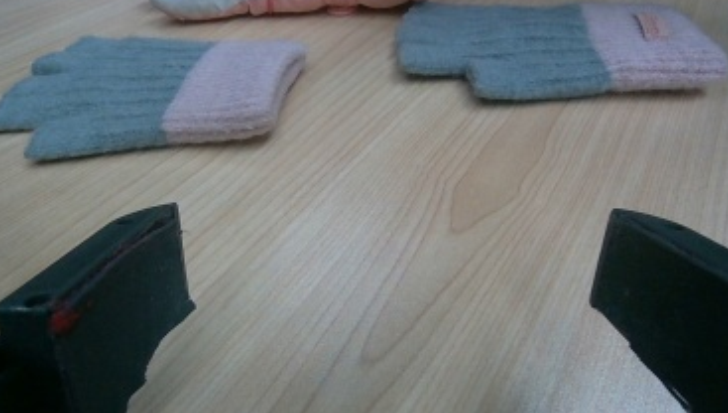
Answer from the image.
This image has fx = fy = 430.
Relative to the camera, pixel x=488, y=104 sits at a depth of 21.6 cm.
Checking pixel x=520, y=239 against pixel x=149, y=312, the farther from the camera turns out to be pixel x=520, y=239.
Taking pixel x=143, y=269 as the reference, pixel x=225, y=235 is farther away by 8.5 cm.
The camera is separated from pixel x=286, y=267 by 14.8 cm.
